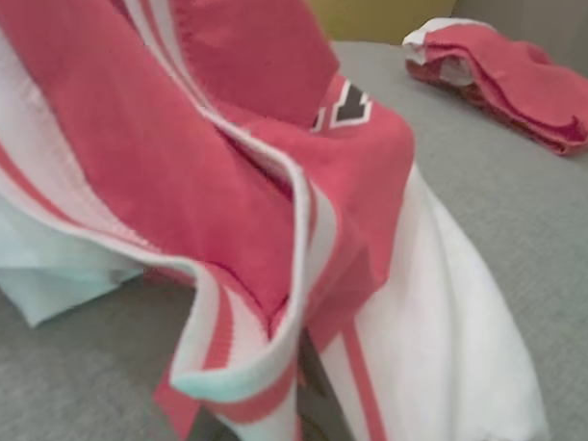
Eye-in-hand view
Question: How much distance separates the camera from the point at column 527, row 340?
Answer: around 17.1 centimetres

Question: How much greater is the camera distance to the point at column 498, row 212 than to the point at column 124, row 370?
Answer: around 13.3 centimetres

Question: Find the distance between the point at column 118, row 407 and the point at column 527, row 340.
Answer: around 14.4 centimetres

Question: What distance separates the point at column 63, row 370 from the camera?
Answer: around 10.6 centimetres

Question: What's the depth to the point at column 494, row 357?
Answer: around 12.9 centimetres

Question: Figure out whether the point at column 408, row 295 or the point at column 118, row 407 is nearer the camera.
Answer: the point at column 118, row 407

Question: The point at column 498, row 212 is how far from the point at column 63, row 370?
Answer: around 21.2 centimetres

Question: Estimate, in the real 3D scene, the distance from the point at column 124, row 370 to the point at column 494, row 357.
Answer: around 9.9 centimetres

